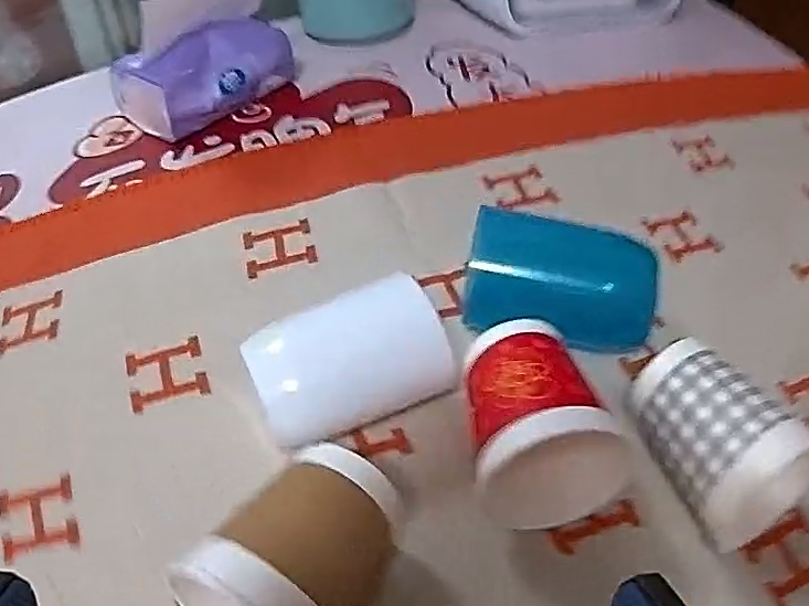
### If you push the blue plastic cup located at [585, 279] toward the centre of the photo, on which side of it are you, right or left?
1. right
2. left
1

### Trimming the picture from its left side, which would disappear sooner: the red cup located at [554, 454] or the brown-sleeved paper cup located at [297, 563]?
1. the red cup
2. the brown-sleeved paper cup
2

### If the photo is rotated 90 degrees clockwise, which ends up farther right: the white cup located at [364, 353] or the red cup located at [554, 454]?
1. the white cup
2. the red cup
1

### If you traced a finger across the picture starting from its left side, would it hit the white cup located at [364, 353] after the blue plastic cup located at [585, 279]?
1. no
2. yes
1

### If you rotated this photo by 180 degrees, would the red cup located at [554, 454] be the lower of the two, compared with the blue plastic cup located at [585, 279]?
1. no
2. yes
1

